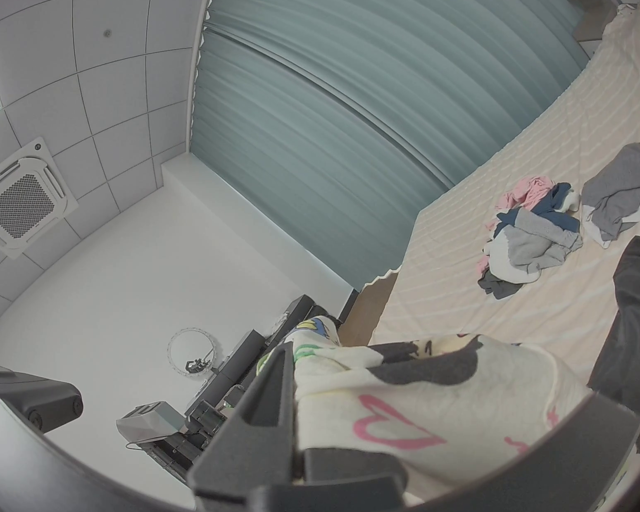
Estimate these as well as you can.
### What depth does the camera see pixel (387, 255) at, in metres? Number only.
2.120

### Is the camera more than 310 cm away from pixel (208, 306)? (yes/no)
No.

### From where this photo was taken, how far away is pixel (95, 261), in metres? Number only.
1.630

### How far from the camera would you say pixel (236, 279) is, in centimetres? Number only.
239.6

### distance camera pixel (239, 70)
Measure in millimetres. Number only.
1363

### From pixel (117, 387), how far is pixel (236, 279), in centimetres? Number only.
176.1

